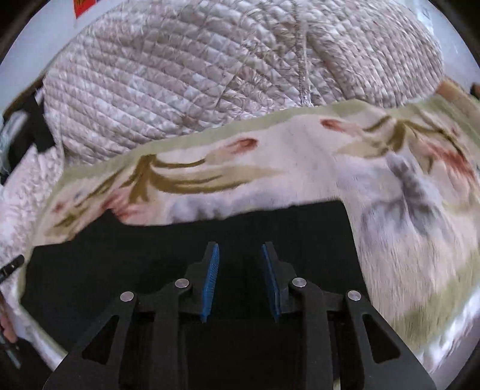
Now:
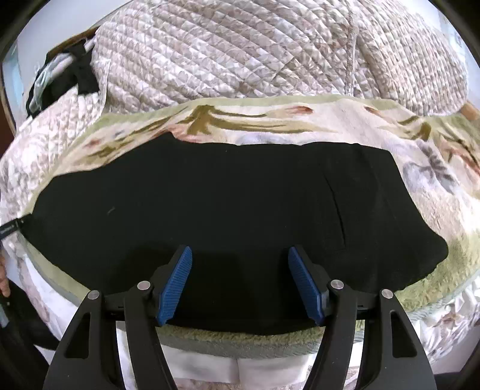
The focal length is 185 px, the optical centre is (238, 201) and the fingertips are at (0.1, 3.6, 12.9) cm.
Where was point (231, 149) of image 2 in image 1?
[158, 232]
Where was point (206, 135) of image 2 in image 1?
[145, 203]
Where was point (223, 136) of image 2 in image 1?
[160, 203]
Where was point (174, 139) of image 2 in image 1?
[113, 220]
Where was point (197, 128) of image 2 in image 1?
[138, 192]
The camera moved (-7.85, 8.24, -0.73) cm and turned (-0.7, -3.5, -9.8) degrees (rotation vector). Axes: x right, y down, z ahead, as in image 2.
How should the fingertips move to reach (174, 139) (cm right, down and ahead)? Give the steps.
In image 1: (113, 220)
Lens distortion: too large to triangulate
Depth ~ 24.3 cm
Right of the camera ~ -9.2 cm
Down from the camera ~ -8.9 cm
Offset = (right, down, depth) - fingertips = (-9.2, -8.9, 24.3) - (0.1, 3.6, 12.9) = (-9.3, -12.5, 11.4) cm
Would the fingertips close on that exact spot? no
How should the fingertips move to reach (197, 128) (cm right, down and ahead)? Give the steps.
In image 1: (138, 192)
Lens distortion: significant, but it mostly cancels in the depth
With the camera's turn undone = (138, 192) rotated by (0.7, 3.5, 9.8) degrees = (155, 175)
Disparity in y = 175 - 128 = 47 px
Pixels from centre = 175 - 201 = -26 px
Depth = (focal length * move down - pixels from centre * move ahead) / disparity = (185 * 8.24 - (-26) * (-0.73)) / 47 = (1524.4 - 18.98) / 47 = 1505.42 / 47 = 32.0 cm
Right of the camera ~ -7.7 cm
Down from the camera ~ -13.6 cm
Offset = (right, down, depth) - fingertips = (-7.7, -13.6, 32.0) - (0.1, 3.6, 12.9) = (-7.8, -17.2, 19.1) cm
Would the fingertips close on that exact spot? no
